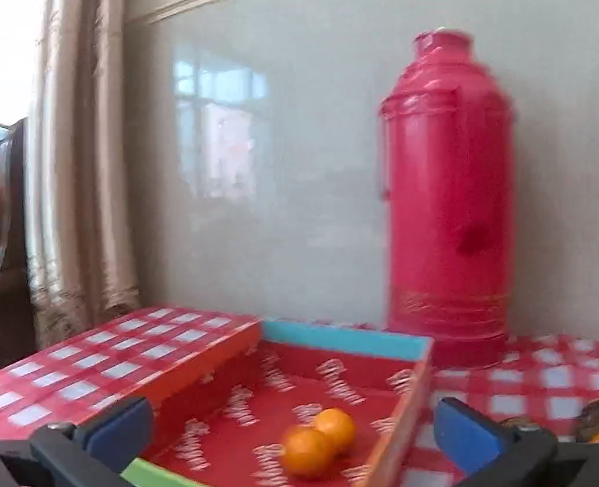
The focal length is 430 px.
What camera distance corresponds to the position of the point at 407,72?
43.0 centimetres

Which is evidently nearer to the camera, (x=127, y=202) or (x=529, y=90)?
(x=529, y=90)

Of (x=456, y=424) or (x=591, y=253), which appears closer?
(x=456, y=424)

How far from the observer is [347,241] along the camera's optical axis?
605 mm

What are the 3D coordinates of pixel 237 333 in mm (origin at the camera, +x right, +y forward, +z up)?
(-55, 378, -80)

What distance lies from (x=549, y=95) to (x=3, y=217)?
0.951 m

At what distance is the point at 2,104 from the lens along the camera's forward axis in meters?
1.078

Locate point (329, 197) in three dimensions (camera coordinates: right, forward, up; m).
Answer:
(0.042, 0.610, 0.065)

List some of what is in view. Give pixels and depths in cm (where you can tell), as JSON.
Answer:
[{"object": "box", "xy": [386, 459]}, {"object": "red flask", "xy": [448, 200], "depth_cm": 39.5}]

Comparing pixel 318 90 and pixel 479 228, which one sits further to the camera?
pixel 318 90

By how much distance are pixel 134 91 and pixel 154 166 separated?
0.518ft

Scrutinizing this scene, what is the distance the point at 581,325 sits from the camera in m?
0.480

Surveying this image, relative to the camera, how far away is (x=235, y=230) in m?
0.677

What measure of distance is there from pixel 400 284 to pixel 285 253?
23.7 cm

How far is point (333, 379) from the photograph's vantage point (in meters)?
0.385

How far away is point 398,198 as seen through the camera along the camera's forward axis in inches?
17.42

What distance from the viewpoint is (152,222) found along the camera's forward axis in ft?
2.445

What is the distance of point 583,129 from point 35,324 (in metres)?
0.932
